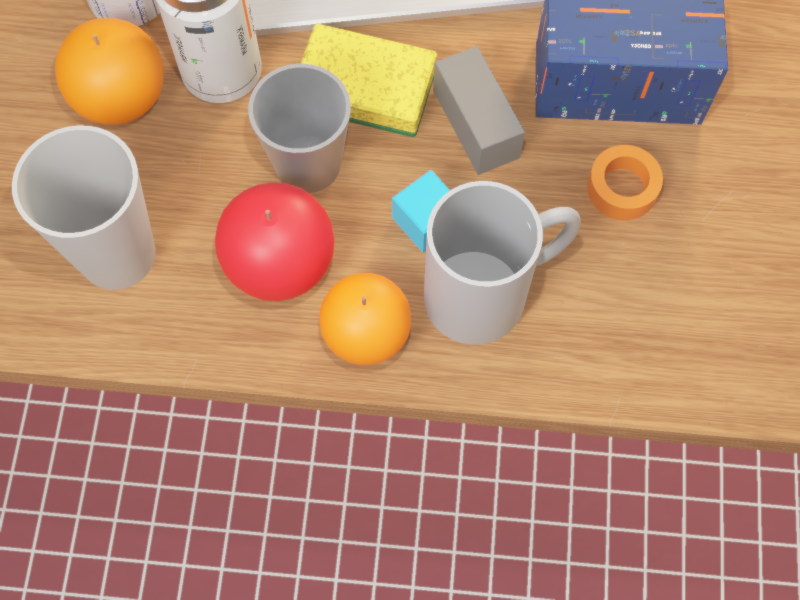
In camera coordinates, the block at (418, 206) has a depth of 78.0 cm.
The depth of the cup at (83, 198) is 77.4 cm.
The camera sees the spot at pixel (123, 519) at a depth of 157.3 cm.
